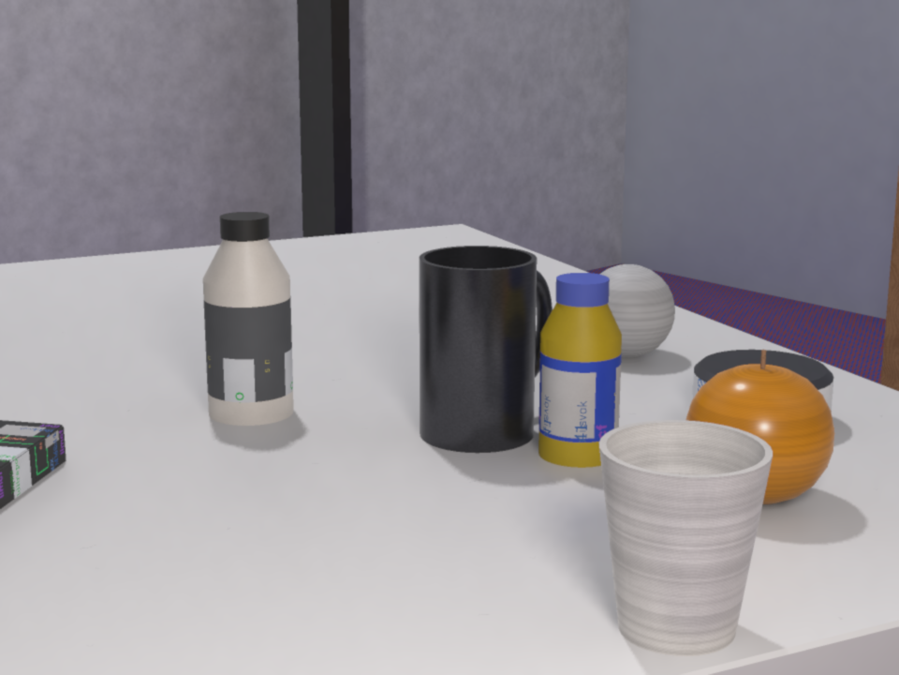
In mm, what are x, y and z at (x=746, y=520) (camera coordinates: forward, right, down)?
(586, 121, 74)

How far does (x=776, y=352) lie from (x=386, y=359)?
10.91 inches

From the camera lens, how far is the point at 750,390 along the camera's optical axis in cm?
73.8

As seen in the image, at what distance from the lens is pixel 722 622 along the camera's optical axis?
600 mm

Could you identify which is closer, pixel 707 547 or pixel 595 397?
pixel 707 547

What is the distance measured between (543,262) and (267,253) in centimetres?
51.1

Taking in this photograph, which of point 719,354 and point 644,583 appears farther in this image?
point 719,354

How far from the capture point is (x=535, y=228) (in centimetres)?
475.8

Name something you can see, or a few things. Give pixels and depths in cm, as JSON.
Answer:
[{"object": "mug", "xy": [479, 346], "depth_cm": 82.5}, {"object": "cup", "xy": [682, 530], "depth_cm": 57.8}]

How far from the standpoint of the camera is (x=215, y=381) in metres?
0.889

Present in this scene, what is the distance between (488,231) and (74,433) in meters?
3.779

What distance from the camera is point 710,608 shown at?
0.594 meters

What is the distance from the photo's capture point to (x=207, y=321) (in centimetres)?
88.5

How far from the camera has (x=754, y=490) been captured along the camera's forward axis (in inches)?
22.93

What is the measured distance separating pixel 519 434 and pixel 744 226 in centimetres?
394.0

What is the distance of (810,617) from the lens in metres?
0.636

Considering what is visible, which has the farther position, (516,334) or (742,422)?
(516,334)

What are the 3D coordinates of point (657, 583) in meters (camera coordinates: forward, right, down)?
(0.591, 0.085, 0.101)
